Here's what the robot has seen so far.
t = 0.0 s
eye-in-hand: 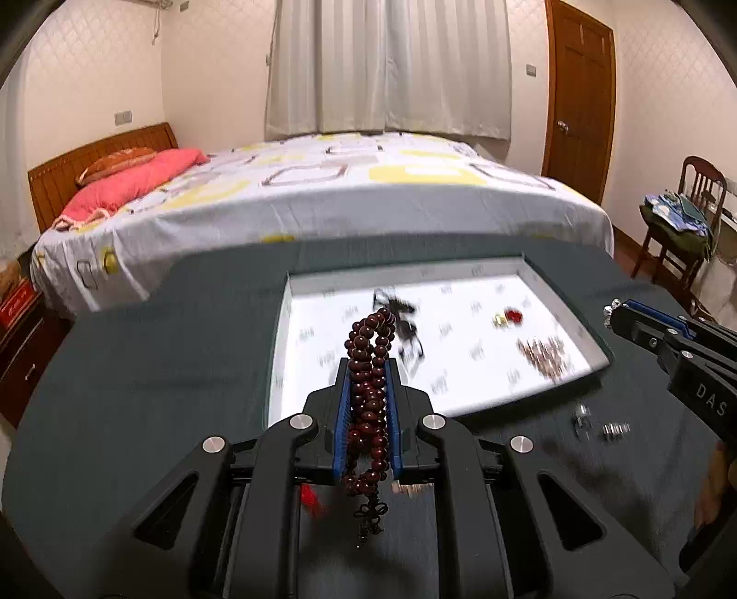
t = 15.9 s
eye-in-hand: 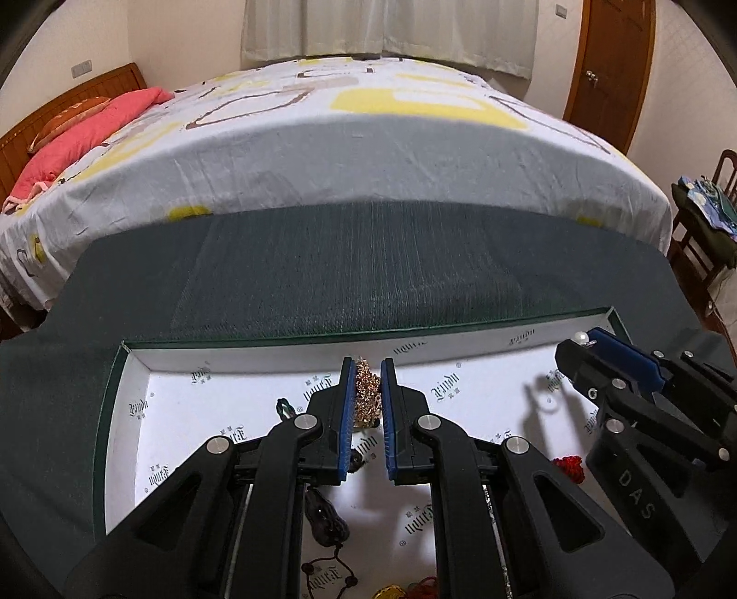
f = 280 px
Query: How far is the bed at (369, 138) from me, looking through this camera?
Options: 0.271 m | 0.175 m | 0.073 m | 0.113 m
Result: 0.271 m
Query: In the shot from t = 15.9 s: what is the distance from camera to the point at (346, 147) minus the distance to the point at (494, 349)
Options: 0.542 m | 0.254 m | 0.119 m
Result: 0.119 m
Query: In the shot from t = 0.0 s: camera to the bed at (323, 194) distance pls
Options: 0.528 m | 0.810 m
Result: 0.528 m
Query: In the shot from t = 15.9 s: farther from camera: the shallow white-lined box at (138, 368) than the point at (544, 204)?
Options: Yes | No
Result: No
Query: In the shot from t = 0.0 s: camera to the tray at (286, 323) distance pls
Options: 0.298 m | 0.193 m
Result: 0.298 m
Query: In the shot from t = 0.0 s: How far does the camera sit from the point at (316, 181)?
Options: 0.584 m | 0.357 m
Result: 0.584 m
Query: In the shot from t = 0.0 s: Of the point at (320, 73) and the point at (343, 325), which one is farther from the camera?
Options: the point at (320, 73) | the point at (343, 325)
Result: the point at (320, 73)
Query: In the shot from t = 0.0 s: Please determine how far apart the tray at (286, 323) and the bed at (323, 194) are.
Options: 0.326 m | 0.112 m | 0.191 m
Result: 0.326 m
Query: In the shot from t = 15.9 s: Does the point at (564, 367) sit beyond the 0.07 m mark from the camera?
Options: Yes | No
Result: Yes
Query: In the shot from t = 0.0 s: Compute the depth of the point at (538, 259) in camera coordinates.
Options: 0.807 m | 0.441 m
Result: 0.441 m
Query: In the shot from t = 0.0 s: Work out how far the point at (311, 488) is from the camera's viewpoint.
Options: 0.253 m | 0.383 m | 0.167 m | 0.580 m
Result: 0.167 m
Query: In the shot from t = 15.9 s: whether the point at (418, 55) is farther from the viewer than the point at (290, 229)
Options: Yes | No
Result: Yes
